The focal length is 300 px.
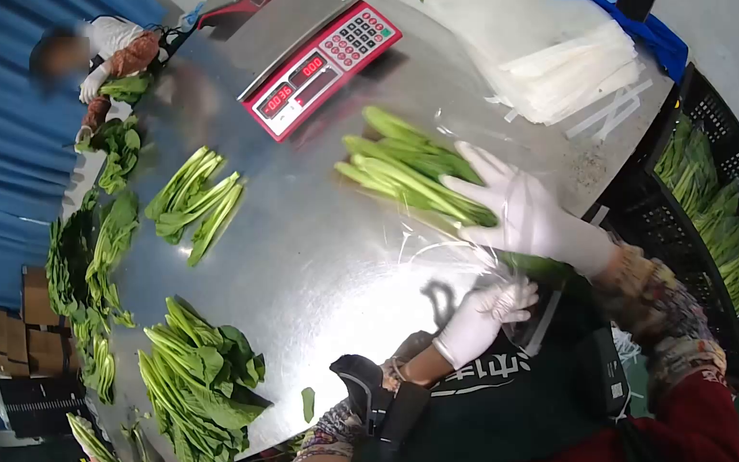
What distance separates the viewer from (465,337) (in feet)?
0.923

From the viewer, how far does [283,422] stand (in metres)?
0.436

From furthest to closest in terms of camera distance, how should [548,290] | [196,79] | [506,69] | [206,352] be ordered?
[196,79] > [206,352] > [506,69] > [548,290]

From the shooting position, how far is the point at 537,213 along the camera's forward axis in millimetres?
259

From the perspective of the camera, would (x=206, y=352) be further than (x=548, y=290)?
Yes

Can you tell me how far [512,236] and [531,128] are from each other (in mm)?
208

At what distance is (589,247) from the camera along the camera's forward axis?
0.768 feet

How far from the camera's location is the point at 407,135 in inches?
14.77

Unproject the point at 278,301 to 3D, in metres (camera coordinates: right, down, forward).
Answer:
(-0.154, 0.119, 0.474)

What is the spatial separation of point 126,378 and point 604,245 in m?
1.328

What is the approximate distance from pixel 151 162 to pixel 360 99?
813 mm

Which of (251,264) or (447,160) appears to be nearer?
(447,160)

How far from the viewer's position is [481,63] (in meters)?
0.394

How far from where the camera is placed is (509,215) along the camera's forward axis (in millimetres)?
270

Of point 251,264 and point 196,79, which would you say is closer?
point 251,264

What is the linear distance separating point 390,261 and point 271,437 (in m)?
0.414

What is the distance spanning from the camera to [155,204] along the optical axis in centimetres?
57.5

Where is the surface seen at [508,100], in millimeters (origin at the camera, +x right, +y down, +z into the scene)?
(211, -198, 378)

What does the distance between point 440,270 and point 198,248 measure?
1.600 ft

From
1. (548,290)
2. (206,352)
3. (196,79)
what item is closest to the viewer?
(548,290)

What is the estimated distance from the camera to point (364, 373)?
216 mm

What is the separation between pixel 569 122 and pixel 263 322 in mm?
603

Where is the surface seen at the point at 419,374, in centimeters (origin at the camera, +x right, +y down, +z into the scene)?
(5.5, 15.6, 29.1)
